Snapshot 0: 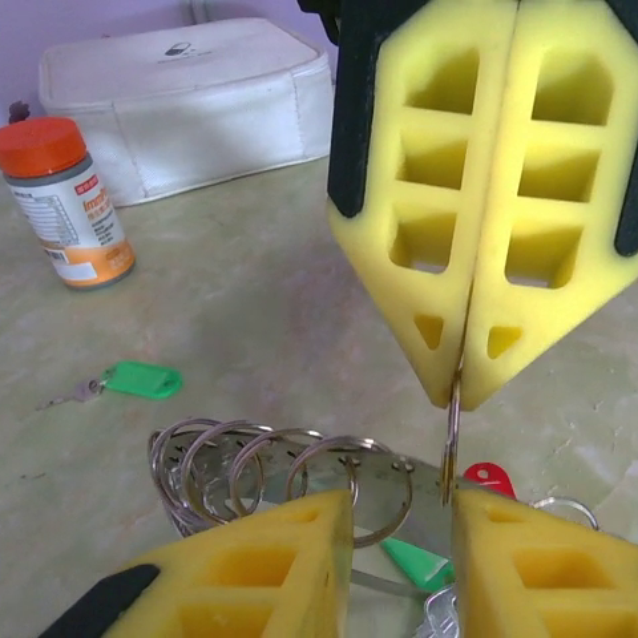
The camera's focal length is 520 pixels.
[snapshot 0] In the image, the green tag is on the left.
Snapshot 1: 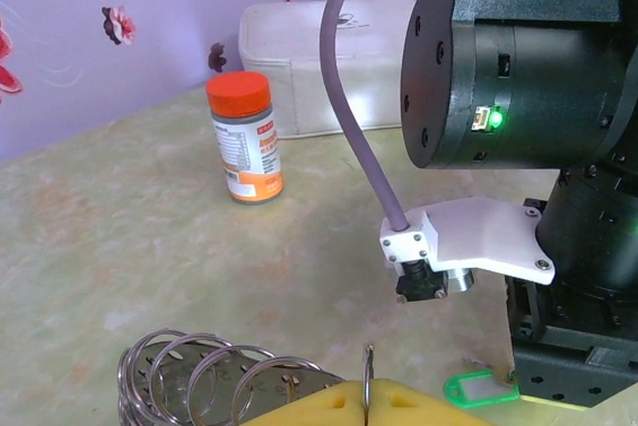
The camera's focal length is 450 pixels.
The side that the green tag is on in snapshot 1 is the right.
